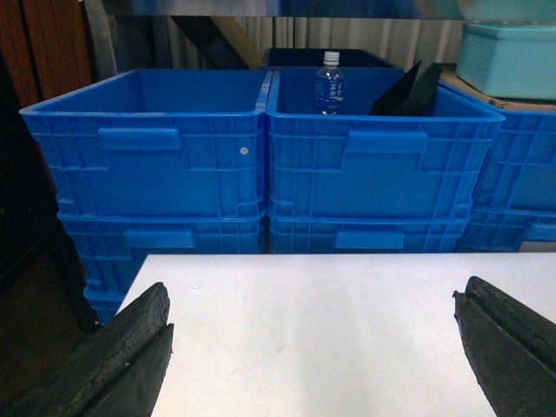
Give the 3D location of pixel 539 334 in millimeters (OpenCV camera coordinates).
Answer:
(56, 26, 77)

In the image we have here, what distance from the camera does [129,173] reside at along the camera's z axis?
0.476 metres

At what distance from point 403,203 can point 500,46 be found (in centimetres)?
28.6

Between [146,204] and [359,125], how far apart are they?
12.39 inches

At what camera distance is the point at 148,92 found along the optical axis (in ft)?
2.633

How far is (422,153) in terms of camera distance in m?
0.465

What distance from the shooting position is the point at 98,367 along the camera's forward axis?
70 millimetres

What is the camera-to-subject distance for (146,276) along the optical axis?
1.589 feet

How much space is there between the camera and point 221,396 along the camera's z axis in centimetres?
33.4

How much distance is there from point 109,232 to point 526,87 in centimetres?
68.3

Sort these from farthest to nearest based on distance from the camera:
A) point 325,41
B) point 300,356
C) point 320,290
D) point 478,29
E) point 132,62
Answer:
1. point 325,41
2. point 132,62
3. point 478,29
4. point 320,290
5. point 300,356

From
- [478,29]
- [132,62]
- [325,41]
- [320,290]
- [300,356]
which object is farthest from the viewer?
[325,41]

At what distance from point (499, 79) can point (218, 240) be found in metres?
0.507

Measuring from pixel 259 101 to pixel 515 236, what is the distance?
1.544ft

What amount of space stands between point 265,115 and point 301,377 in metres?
0.317

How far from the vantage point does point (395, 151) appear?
1.498ft

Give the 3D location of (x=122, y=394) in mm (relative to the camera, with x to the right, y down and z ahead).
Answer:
(-36, 39, 76)

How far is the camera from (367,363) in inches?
14.57

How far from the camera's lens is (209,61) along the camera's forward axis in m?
1.215

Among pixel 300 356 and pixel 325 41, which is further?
pixel 325 41

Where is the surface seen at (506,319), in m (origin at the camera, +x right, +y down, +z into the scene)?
(0.053, 0.025, 0.084)

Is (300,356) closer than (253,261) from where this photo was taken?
Yes
